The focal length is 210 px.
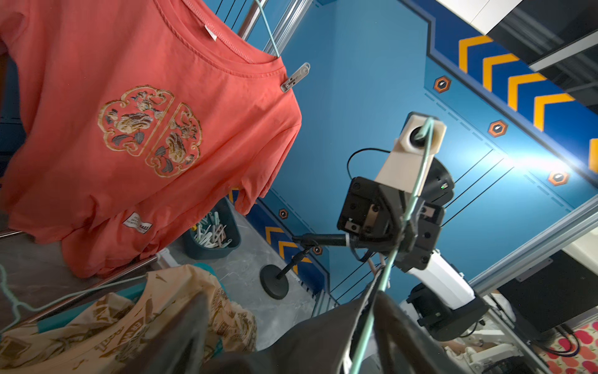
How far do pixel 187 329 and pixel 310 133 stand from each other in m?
0.766

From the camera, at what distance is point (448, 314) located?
39.8 centimetres

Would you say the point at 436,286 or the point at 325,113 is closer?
the point at 436,286

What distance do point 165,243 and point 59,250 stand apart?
0.184 m

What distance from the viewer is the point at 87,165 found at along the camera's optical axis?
33.4 cm

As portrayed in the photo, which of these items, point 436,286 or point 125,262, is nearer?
point 436,286

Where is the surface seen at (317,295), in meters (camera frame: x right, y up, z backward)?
(0.101, -0.420, -0.837)

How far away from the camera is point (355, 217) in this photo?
0.242 m

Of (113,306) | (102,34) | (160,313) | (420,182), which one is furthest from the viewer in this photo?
(160,313)

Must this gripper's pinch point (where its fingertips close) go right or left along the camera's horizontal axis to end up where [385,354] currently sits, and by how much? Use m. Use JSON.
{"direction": "right", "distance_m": 0.037}

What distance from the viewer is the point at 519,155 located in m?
0.600

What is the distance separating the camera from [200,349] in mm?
86

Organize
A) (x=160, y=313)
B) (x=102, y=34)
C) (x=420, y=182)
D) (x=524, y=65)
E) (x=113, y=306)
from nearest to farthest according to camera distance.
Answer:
(x=420, y=182) < (x=102, y=34) < (x=113, y=306) < (x=160, y=313) < (x=524, y=65)

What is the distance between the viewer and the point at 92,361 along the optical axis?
0.273 m

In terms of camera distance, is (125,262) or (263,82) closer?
(263,82)

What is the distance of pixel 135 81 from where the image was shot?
0.985ft

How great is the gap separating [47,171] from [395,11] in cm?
91.5

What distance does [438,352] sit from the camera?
2.42 inches

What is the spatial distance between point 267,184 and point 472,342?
143.5cm

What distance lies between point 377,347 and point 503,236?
82.4cm

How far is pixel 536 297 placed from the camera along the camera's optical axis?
700 millimetres

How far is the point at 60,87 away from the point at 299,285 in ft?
2.591

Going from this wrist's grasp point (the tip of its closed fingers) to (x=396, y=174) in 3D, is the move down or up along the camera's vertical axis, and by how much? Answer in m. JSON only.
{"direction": "up", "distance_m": 0.060}

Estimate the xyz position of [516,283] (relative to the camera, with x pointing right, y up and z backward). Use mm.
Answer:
(790, -328, -737)

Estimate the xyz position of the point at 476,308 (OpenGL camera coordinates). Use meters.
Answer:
(0.331, -0.210, -0.376)

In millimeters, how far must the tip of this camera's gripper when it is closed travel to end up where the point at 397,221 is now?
114

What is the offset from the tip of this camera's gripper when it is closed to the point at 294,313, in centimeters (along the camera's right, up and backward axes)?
(0.5, -34.8, -59.4)
